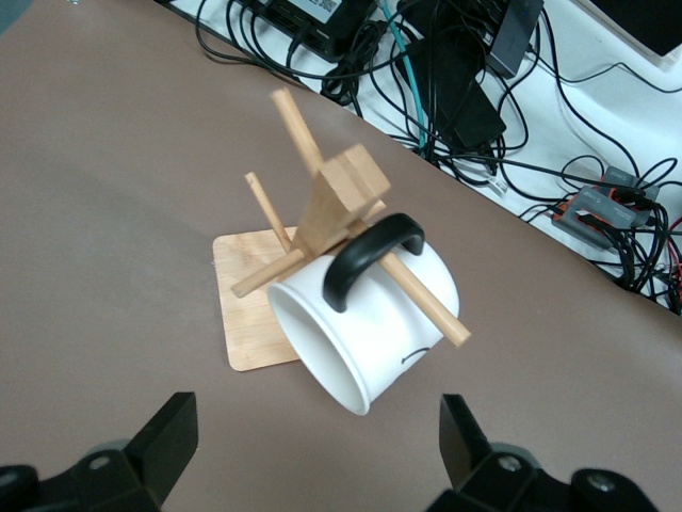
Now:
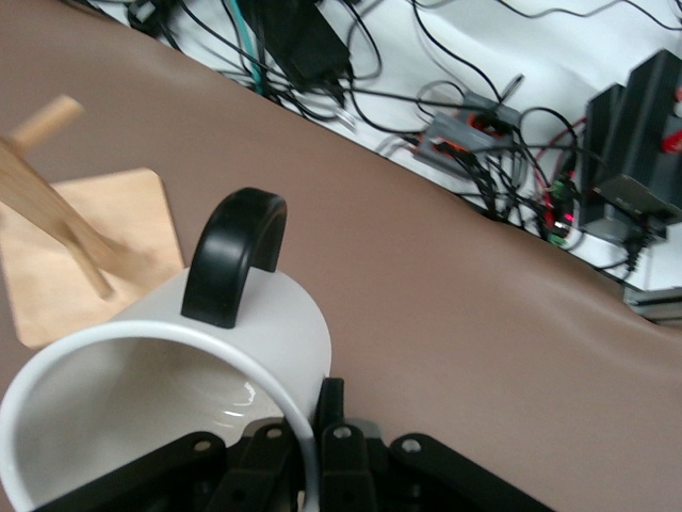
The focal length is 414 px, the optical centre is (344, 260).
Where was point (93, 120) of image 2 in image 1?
[289, 175]
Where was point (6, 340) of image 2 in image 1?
[217, 362]
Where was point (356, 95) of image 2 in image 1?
[505, 163]
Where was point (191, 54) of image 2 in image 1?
[369, 120]
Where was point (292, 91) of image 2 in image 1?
[451, 157]
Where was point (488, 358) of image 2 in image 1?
[618, 425]
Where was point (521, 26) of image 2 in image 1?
[658, 100]
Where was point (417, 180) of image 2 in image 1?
[557, 247]
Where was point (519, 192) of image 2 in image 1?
[653, 265]
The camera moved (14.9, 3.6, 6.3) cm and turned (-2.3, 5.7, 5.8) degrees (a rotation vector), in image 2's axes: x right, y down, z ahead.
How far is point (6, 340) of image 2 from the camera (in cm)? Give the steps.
In image 1: (217, 362)
Lens distortion: small
Without the rotation = (217, 362) rotated by (2.3, -5.7, -5.8) degrees = (183, 362)
Shift in x = 183 - 6 = 177 px
Pixels from centre = 183 - 344 = -161 px
Depth = (focal length * move right - pixels from centre * move ahead) / shift = (414 * 14.9 - (-161) * 6.3) / 177 = (6168.6 - (-1014.3)) / 177 = 7182.9 / 177 = 40.6 cm
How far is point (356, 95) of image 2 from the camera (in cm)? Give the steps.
In image 1: (505, 163)
Lens distortion: small
Without the rotation = (505, 163) rotated by (2.3, -5.7, -5.8) degrees = (450, 135)
Shift in x = 450 - 356 = 94 px
Pixels from centre = 450 - 344 = 106 px
Depth = (focal length * move right - pixels from centre * move ahead) / shift = (414 * 14.9 - 106 * 6.3) / 94 = (6168.6 - 667.8) / 94 = 5500.8 / 94 = 58.5 cm
